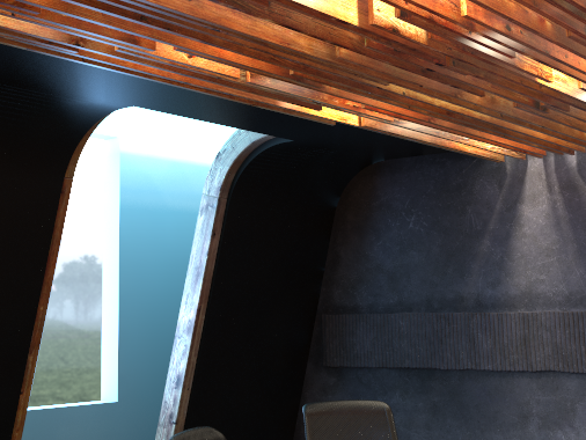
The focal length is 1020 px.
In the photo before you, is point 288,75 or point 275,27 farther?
point 288,75

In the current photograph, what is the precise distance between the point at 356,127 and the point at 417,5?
10.8ft

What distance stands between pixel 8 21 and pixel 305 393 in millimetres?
5979

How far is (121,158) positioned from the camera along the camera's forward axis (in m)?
8.86

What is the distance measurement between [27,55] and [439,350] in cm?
485

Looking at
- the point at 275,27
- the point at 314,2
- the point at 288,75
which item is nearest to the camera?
the point at 314,2

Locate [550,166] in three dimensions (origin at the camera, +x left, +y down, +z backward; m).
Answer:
(-2.03, -0.44, -8.25)

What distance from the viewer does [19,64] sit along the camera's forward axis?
17.1 ft

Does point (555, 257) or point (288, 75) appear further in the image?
point (555, 257)

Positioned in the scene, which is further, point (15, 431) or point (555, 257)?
point (555, 257)

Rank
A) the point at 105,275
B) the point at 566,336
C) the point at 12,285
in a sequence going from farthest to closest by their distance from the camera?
the point at 105,275 → the point at 566,336 → the point at 12,285

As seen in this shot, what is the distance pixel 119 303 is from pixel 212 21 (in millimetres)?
4979

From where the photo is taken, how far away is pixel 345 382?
9.24 metres

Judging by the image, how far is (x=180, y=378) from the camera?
322 inches

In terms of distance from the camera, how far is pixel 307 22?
4.35 m

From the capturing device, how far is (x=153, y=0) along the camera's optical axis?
3855mm

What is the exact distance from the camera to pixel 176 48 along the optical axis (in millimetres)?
4587

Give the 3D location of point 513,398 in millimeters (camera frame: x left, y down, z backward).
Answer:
(-1701, 1362, -8354)

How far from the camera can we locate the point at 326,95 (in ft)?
19.2

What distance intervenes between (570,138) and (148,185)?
146 inches

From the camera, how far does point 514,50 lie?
15.8ft

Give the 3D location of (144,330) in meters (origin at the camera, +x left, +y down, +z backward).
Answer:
(1.30, 0.95, -8.97)

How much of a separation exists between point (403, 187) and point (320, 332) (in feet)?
5.06
